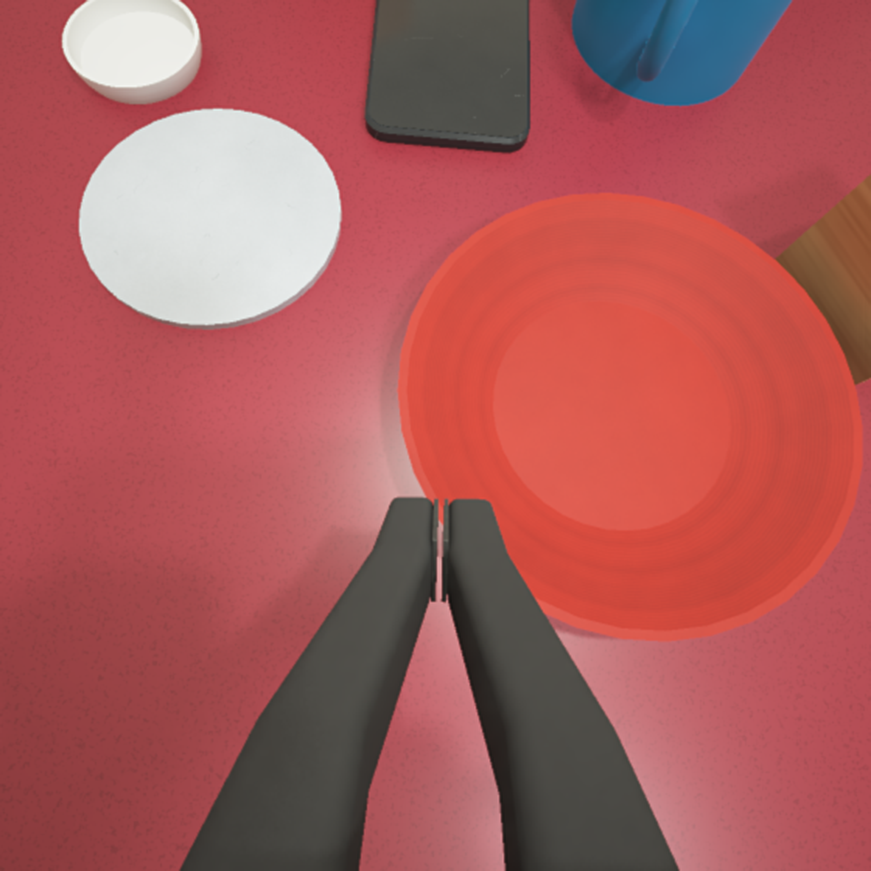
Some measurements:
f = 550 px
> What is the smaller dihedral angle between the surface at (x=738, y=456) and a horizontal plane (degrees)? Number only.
27
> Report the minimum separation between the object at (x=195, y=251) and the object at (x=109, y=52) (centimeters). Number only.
1.2
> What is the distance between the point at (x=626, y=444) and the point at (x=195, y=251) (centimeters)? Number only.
17.9
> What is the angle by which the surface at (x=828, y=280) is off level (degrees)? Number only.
90
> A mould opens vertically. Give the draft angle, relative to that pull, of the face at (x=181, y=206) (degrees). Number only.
90
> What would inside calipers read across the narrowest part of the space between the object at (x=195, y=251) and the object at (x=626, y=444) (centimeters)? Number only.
4.8
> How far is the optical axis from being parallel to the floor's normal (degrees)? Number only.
16
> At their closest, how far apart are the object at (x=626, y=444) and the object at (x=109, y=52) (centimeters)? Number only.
14.4
